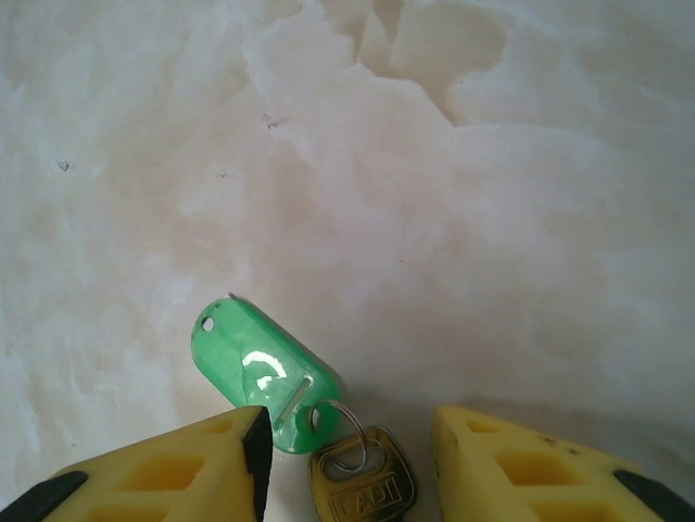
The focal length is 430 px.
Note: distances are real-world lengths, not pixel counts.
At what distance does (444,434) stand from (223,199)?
8.6 cm

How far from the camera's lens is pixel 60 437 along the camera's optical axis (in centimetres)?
13.0

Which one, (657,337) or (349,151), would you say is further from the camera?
(349,151)

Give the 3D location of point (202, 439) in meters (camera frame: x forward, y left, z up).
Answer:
(0.075, 0.026, -0.031)

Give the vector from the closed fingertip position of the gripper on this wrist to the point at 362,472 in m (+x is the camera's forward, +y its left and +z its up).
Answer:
(0.004, -0.003, -0.012)

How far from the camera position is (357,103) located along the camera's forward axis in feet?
0.371

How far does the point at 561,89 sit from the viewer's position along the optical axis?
0.316ft

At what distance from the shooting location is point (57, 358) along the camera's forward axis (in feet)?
0.444

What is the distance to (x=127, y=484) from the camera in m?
0.064

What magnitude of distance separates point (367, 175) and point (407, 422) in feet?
0.198

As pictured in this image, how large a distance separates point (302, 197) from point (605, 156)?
7.2 cm

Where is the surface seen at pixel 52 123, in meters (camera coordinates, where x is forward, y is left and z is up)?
(0.153, 0.107, 0.052)

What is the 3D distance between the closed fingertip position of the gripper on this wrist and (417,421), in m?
0.015

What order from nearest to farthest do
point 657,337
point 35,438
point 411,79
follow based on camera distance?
point 657,337 → point 411,79 → point 35,438

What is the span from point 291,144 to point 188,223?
0.127 ft

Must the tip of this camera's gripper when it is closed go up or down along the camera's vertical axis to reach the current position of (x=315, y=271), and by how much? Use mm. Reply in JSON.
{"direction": "up", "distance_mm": 34}

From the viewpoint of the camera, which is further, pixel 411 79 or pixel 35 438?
pixel 35 438

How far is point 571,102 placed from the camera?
9.5 centimetres

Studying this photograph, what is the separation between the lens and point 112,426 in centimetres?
12.4

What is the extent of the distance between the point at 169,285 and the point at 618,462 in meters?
0.114

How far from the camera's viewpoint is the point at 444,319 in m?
0.097

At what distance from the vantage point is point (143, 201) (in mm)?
133

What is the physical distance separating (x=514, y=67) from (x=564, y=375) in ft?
0.233

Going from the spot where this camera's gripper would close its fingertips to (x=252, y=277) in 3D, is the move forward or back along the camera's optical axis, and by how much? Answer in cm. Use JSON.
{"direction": "forward", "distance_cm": 2.3}

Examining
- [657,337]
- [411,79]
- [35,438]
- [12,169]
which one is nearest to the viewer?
[657,337]

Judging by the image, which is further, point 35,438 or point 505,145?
point 35,438

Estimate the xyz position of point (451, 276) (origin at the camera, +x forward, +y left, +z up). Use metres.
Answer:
(0.098, -0.024, -0.003)
